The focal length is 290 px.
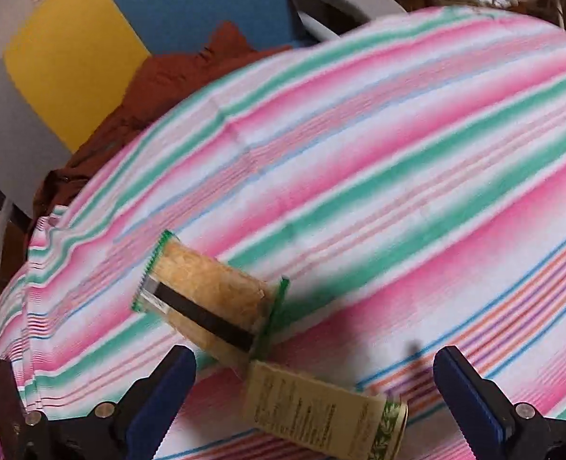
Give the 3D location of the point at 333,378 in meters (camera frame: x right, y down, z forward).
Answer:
(0.025, 0.075, 0.134)

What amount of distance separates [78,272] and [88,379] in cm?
10.8

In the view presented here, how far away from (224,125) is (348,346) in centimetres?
20.1

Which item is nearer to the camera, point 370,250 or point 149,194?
point 370,250

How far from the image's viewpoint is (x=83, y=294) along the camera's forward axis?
0.763 feet

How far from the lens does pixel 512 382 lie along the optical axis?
0.318 feet

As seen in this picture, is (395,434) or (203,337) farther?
(203,337)

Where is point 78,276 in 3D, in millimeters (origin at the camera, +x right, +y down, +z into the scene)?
(-210, 40, 244)

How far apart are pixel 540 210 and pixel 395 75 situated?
15.4 centimetres

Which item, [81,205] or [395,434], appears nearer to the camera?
[395,434]

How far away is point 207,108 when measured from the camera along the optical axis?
254mm

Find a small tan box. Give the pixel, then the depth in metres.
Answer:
[328, 414], 0.101 metres

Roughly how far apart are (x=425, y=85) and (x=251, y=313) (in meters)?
0.209

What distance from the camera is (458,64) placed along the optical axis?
0.635 ft

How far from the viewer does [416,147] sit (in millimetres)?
173

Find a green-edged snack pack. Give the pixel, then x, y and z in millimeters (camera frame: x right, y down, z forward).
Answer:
(210, 295), at (-42, 36, 160)

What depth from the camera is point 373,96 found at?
0.203 metres

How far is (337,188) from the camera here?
18.1 cm

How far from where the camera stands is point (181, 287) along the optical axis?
0.169m
